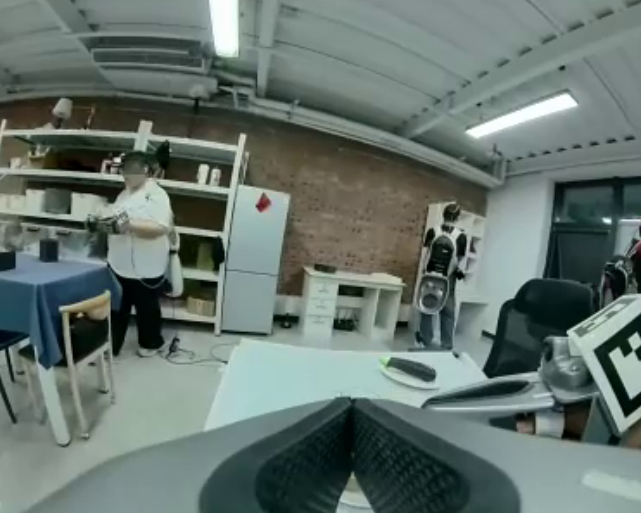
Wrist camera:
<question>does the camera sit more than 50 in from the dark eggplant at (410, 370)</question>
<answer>No</answer>
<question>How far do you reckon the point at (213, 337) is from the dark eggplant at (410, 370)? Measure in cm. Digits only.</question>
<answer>228</answer>
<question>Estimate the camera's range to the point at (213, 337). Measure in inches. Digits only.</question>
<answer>96</answer>
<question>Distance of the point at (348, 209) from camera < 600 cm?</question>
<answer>Yes</answer>
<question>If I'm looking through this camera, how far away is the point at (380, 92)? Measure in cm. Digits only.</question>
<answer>264</answer>
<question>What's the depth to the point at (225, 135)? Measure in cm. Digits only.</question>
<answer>293</answer>
